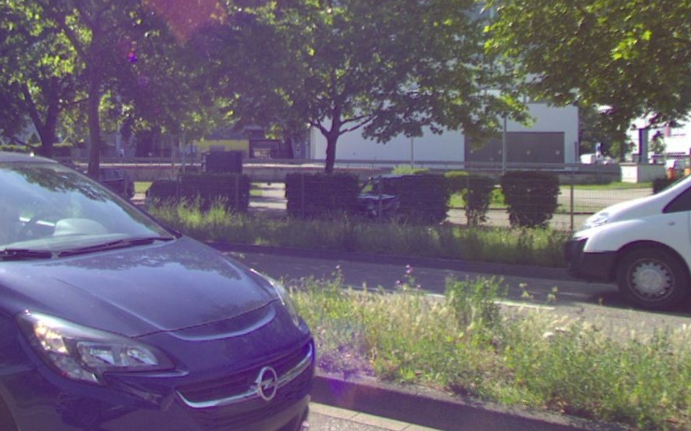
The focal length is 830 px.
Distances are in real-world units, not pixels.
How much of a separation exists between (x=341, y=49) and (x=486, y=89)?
19.4ft

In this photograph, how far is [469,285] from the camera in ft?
37.1

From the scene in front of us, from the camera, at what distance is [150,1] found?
19.6 metres

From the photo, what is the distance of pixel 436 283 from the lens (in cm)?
1146

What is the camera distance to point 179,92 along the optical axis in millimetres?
32662

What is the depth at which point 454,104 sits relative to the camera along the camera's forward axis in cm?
3050

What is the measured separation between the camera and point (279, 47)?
16886 mm

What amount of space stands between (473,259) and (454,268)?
1.03ft

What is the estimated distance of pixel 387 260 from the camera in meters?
13.6

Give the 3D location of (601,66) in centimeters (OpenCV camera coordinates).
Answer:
(611, -360, 2181)

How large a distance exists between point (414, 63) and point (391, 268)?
1448 centimetres

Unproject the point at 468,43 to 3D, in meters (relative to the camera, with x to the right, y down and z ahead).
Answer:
(3.94, -5.54, 28.36)

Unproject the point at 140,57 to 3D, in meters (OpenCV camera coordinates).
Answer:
(-8.29, -6.28, 32.87)

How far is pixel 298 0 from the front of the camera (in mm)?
19197

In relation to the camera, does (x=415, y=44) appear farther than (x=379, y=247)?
Yes

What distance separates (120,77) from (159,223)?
2951 centimetres

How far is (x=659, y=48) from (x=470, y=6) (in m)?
5.38

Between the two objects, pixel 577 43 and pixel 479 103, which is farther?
pixel 479 103

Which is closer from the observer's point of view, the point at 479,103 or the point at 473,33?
the point at 473,33

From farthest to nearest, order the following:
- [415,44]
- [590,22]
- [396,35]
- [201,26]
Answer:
[396,35] > [415,44] > [590,22] > [201,26]

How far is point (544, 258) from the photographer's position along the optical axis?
1281cm

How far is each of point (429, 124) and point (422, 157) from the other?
5430 cm

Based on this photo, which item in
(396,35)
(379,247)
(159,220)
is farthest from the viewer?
(396,35)
